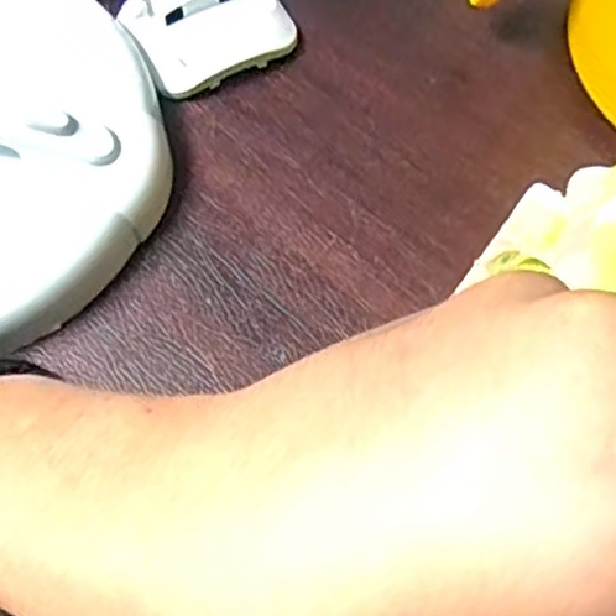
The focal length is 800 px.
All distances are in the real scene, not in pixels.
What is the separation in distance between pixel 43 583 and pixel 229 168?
0.842 ft

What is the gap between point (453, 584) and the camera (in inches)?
4.25

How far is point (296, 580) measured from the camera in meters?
0.117

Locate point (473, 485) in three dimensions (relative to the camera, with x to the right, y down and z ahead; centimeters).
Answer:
(2.3, 2.4, 10.9)

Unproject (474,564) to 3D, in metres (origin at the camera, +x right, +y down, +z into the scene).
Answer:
(0.022, 0.034, 0.107)

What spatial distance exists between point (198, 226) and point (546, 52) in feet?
0.624

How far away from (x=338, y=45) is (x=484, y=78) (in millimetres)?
72

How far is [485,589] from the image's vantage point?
107 millimetres

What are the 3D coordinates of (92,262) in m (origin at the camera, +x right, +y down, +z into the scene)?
(-0.088, -0.018, 0.327)

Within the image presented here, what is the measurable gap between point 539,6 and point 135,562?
36.9 centimetres

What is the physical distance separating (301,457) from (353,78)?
296mm

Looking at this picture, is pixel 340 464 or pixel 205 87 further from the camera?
pixel 205 87

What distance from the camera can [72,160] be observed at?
1.077 ft

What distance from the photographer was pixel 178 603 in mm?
125

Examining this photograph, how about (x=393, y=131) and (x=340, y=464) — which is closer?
(x=340, y=464)

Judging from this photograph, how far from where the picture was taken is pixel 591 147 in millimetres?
378

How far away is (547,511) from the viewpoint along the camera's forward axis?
10.4cm

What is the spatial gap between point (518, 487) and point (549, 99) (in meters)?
0.320

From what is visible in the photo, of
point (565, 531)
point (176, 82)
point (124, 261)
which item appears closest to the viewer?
point (565, 531)

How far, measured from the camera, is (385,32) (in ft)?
1.311

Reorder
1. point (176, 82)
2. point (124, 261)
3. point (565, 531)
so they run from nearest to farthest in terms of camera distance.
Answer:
point (565, 531) → point (124, 261) → point (176, 82)

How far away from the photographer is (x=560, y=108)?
38.7 cm
